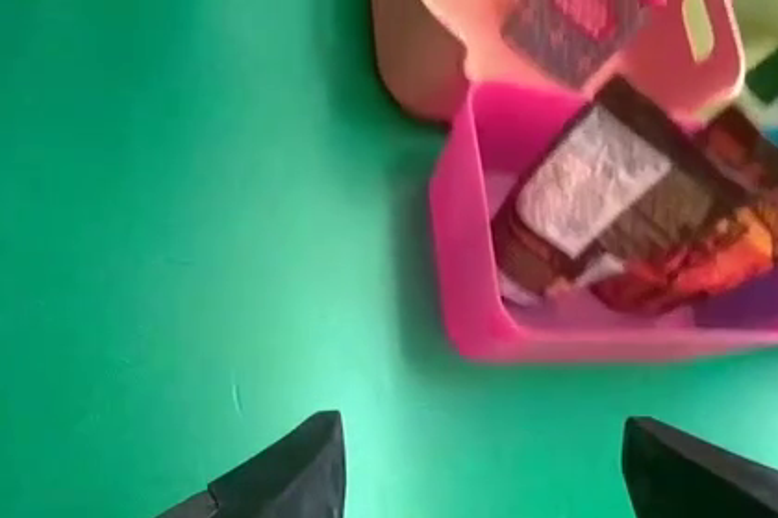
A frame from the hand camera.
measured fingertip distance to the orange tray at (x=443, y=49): 22.5 cm.
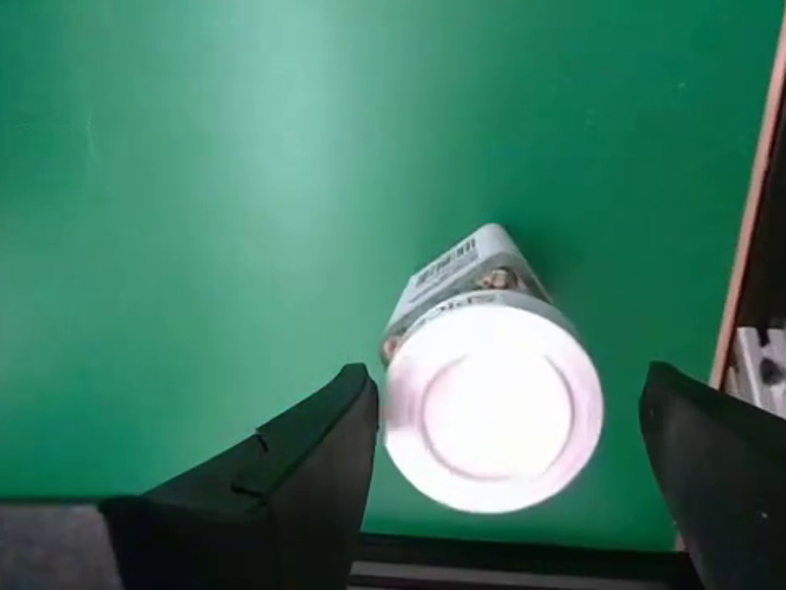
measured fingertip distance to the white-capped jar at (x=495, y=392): 0.9 cm.
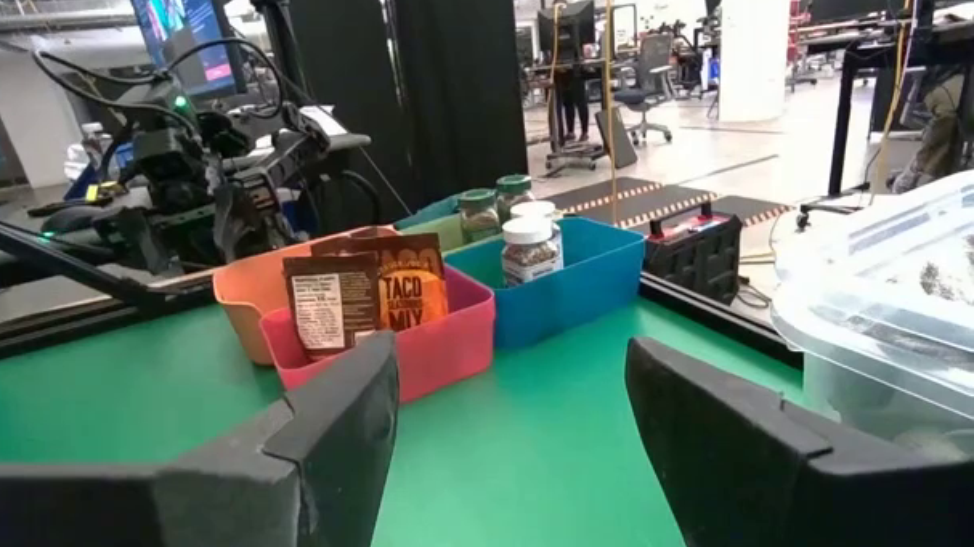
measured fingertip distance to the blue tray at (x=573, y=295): 39.1 cm.
